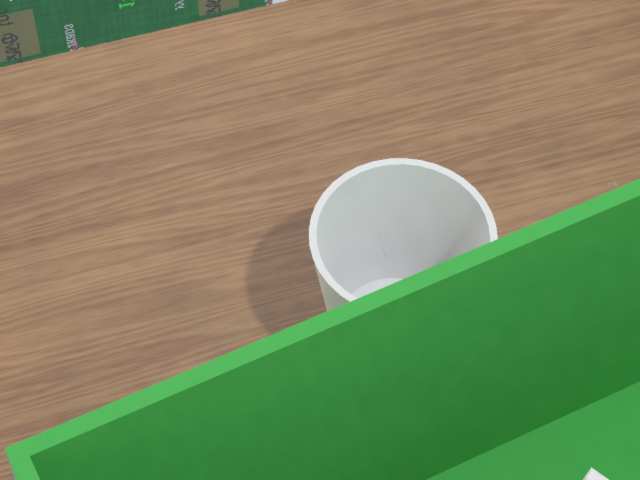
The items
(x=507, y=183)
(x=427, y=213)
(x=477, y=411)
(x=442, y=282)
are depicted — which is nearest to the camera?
(x=442, y=282)

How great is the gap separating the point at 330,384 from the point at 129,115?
0.873 feet

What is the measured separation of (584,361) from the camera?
0.70 meters

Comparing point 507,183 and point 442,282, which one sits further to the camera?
point 507,183

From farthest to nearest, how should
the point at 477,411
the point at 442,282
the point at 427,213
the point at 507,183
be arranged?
the point at 507,183, the point at 427,213, the point at 477,411, the point at 442,282

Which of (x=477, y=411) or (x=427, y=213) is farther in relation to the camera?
(x=427, y=213)

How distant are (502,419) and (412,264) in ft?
0.30

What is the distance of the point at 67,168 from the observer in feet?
2.66

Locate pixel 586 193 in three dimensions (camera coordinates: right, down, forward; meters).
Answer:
(0.125, -0.022, 0.809)

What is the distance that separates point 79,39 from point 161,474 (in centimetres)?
121.9

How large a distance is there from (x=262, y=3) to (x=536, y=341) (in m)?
1.19

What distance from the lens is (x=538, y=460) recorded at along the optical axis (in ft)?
2.40

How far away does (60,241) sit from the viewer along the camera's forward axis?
2.592 feet

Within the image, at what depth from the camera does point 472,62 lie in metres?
0.85

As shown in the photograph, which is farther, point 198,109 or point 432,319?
point 198,109

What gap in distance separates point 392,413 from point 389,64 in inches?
9.77

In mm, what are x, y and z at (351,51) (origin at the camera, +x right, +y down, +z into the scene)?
(16, -93, 853)

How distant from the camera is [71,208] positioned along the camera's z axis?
800 millimetres

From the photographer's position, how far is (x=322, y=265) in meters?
0.69

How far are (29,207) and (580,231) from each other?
11.80 inches

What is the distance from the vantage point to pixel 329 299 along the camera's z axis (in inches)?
27.88

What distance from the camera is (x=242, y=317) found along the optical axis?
30.31 inches

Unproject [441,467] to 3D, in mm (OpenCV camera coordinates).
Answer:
(51, 96, 722)
